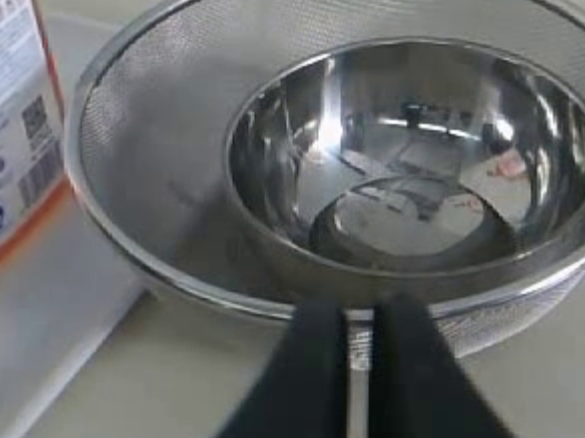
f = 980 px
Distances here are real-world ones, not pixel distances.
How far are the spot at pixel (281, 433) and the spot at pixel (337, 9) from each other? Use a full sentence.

The distance from the spot at pixel (281, 433) to the spot at pixel (337, 9) is 38.3 cm.

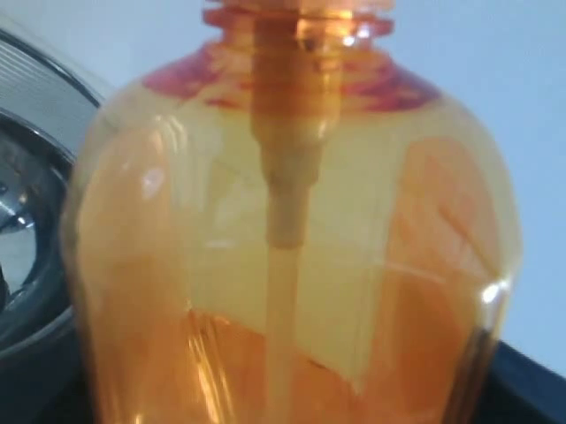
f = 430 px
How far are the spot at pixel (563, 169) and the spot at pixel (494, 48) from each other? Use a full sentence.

The distance from the spot at pixel (563, 169) to the spot at pixel (494, 48) is 14.0 cm.

